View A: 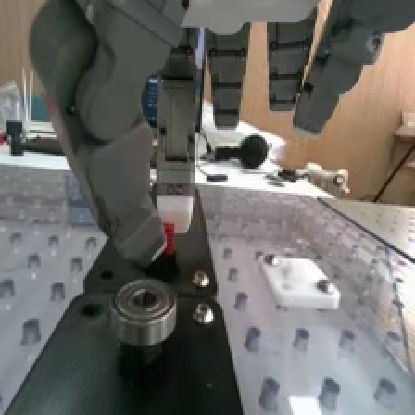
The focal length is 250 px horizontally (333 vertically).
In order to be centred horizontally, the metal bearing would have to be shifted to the right.
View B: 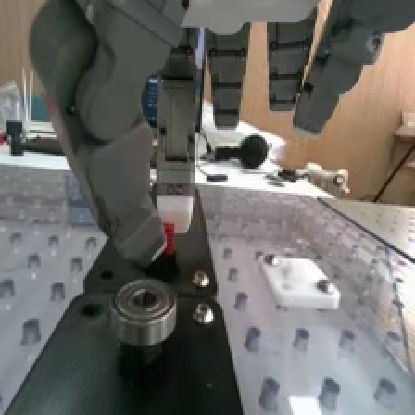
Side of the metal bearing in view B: left.
